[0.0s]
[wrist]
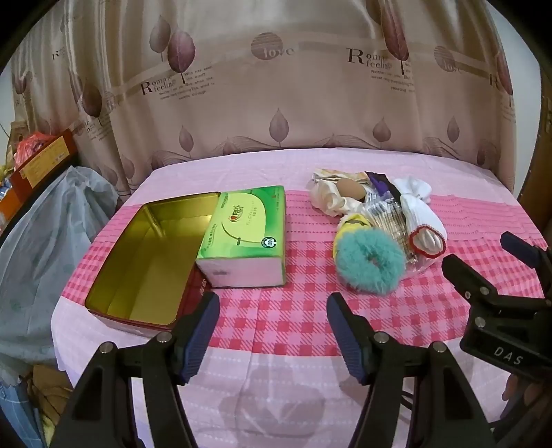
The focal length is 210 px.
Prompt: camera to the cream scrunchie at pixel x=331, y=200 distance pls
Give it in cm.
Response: Its depth is about 29.6 centimetres.

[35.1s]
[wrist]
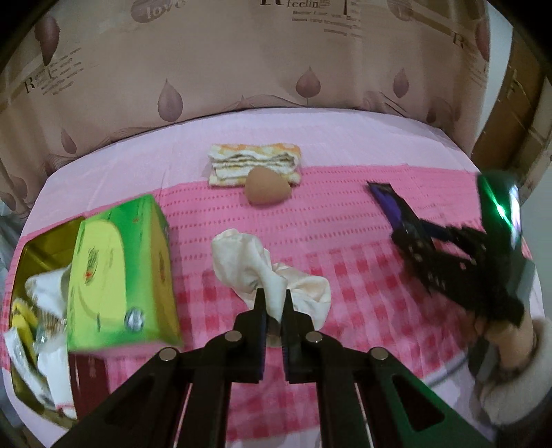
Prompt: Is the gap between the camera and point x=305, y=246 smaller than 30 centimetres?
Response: Yes.

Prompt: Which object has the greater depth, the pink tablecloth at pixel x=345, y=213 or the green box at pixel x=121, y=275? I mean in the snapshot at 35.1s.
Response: The pink tablecloth is the more distant one.

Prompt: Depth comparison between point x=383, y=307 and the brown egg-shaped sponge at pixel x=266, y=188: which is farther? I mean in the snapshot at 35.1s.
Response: I'd go with the brown egg-shaped sponge at pixel x=266, y=188.

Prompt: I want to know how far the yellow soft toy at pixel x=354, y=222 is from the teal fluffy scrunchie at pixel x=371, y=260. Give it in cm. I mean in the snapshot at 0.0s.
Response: approx 6.9 centimetres

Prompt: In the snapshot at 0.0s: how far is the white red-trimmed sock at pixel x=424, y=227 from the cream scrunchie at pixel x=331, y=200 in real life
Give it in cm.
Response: Straight line: 13.9 centimetres.

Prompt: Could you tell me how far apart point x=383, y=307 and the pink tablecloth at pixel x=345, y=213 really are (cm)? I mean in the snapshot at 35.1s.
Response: Around 11.6 centimetres, point to point.

